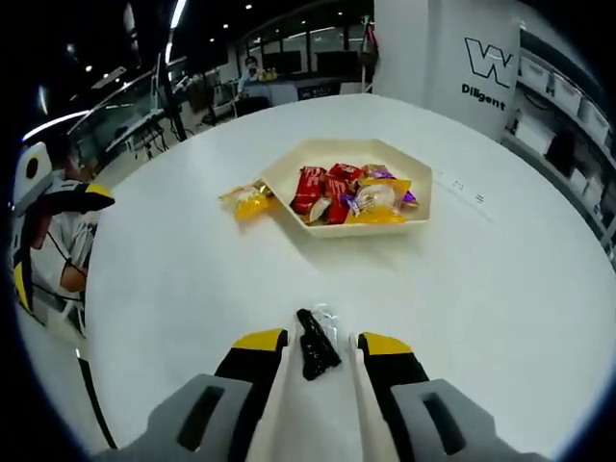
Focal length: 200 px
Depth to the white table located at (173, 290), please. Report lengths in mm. 165 mm
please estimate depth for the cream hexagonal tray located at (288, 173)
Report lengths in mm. 264 mm
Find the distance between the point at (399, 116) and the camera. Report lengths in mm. 525 mm
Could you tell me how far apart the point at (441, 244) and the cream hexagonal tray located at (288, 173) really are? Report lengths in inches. 8.3 in
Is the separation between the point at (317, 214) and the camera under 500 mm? yes
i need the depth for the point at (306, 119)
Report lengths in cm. 47.7 cm
